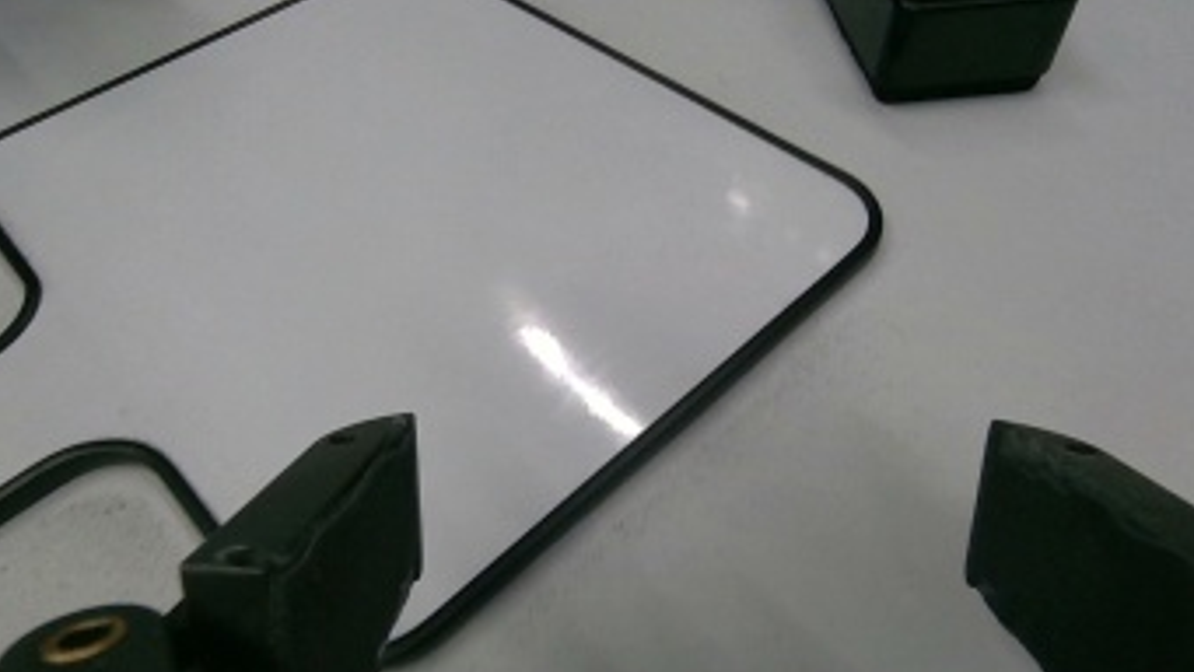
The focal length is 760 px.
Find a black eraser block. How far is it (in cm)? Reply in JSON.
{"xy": [950, 40], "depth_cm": 19.7}
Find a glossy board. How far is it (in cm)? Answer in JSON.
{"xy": [390, 211], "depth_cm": 18.8}
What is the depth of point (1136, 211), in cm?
18.0
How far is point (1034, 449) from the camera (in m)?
0.085
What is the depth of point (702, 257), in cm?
17.4
